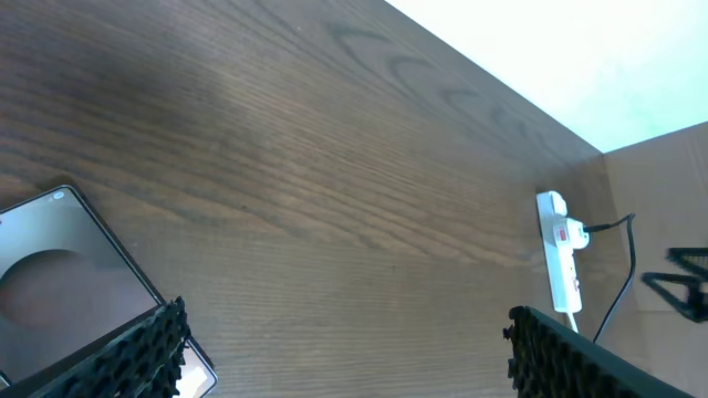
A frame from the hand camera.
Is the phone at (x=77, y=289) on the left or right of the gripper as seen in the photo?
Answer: My answer: left.
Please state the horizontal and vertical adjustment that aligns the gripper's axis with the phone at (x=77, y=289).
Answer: It's 6.4in left and 2.6in down in the gripper's frame.
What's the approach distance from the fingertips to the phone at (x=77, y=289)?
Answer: That'd be 3.7in.
